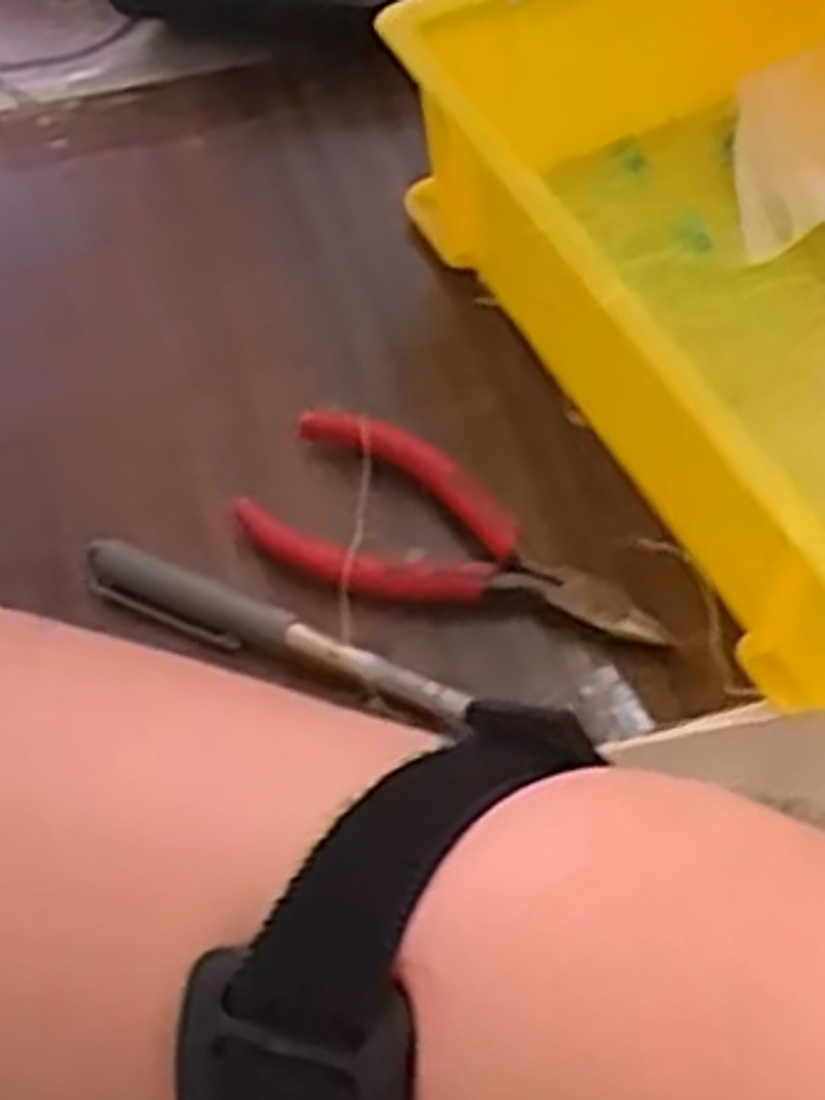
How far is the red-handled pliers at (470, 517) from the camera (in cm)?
38.1
